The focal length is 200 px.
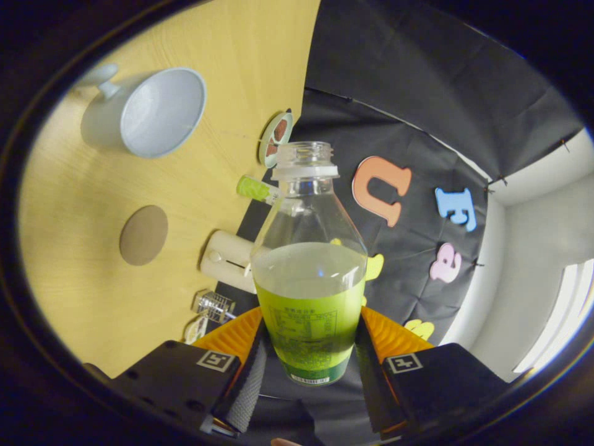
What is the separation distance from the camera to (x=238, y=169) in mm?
574

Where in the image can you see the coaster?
[143, 235]

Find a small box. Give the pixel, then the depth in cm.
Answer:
[228, 260], 47.5 cm

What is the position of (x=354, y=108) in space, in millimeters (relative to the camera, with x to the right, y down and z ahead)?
(261, -647, 787)

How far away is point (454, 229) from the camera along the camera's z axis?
84.8 centimetres

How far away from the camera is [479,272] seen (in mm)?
872

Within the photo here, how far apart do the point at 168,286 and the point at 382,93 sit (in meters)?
1.175

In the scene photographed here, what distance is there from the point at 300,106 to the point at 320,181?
895mm

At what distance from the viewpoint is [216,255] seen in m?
0.473

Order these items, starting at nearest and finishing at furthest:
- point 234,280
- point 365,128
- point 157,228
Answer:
point 157,228, point 234,280, point 365,128

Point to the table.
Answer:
(101,297)

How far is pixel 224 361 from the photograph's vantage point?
2.47 inches

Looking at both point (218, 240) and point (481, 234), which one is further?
point (481, 234)

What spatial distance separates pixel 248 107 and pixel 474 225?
1.347m

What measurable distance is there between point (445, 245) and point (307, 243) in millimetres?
1077

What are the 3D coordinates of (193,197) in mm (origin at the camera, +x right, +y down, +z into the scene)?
(-235, -65, 406)

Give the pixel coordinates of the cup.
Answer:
(152,113)

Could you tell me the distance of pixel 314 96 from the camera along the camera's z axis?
30.72 inches

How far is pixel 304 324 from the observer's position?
3.57 inches

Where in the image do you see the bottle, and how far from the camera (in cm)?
(309, 266), 8.8 cm

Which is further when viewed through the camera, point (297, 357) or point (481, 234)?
point (481, 234)

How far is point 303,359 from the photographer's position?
101 mm
